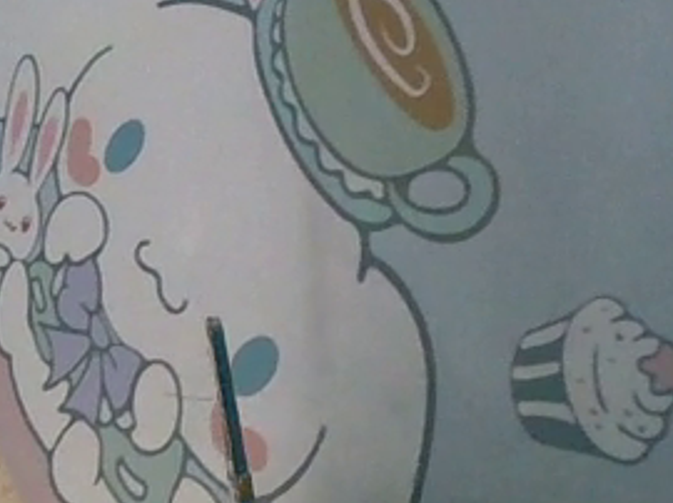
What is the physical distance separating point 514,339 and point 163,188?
0.162ft

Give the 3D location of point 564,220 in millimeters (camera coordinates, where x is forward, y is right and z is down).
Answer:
(91, 21, -3)

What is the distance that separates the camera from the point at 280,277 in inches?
4.30

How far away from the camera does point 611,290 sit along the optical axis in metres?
0.088

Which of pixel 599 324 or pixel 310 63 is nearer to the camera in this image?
pixel 599 324

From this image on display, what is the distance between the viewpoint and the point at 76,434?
127mm

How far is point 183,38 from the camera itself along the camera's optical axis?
11.9 cm

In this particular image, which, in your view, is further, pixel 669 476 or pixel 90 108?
pixel 90 108

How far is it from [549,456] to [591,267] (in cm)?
1.7

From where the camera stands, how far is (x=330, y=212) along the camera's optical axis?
0.347ft

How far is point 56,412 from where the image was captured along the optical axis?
0.129 m

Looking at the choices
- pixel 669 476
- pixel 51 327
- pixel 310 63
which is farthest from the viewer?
pixel 51 327

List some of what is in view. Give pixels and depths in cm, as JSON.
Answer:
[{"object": "key", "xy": [233, 427], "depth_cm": 11.2}]

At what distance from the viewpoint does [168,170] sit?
0.393 feet

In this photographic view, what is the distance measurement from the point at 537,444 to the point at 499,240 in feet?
0.062

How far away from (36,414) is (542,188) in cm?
7.7

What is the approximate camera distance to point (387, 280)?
0.101 m

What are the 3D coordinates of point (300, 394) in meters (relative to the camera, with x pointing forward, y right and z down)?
(0.107, -0.004, 0.015)
